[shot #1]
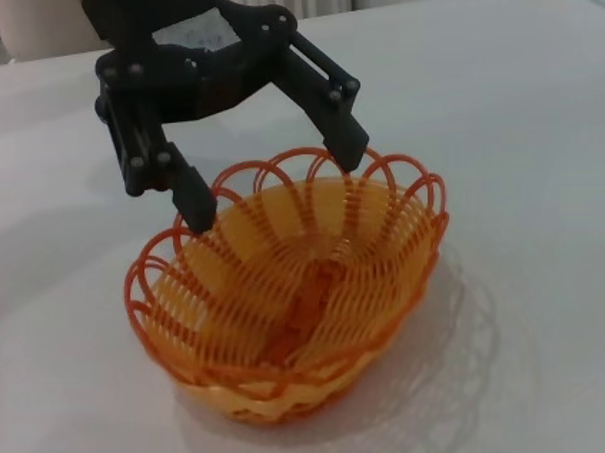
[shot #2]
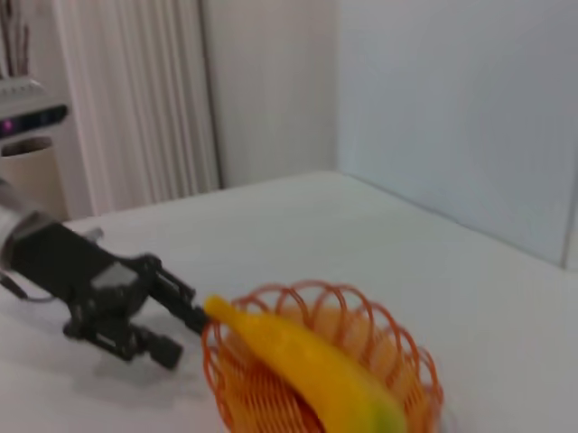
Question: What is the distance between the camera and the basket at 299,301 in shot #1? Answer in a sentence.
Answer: I'd say 15.5 in.

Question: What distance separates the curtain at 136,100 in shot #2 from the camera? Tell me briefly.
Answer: About 60.5 in.

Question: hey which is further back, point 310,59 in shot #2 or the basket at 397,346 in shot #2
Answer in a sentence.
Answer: I think point 310,59 in shot #2.

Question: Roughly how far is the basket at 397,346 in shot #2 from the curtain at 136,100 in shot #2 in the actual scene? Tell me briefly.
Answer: Roughly 53.4 in in a straight line.

